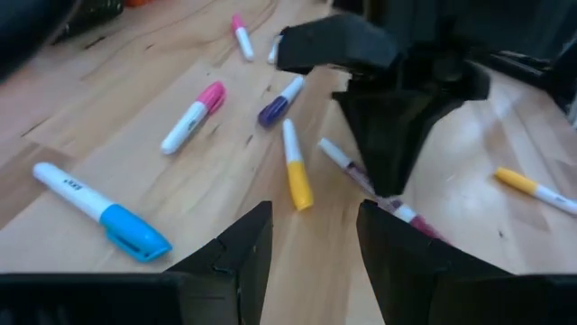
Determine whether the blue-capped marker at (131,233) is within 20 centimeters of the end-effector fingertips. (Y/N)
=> Y
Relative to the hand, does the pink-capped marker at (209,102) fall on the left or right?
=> Left
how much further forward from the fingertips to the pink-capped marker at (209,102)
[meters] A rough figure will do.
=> ~0.13 meters
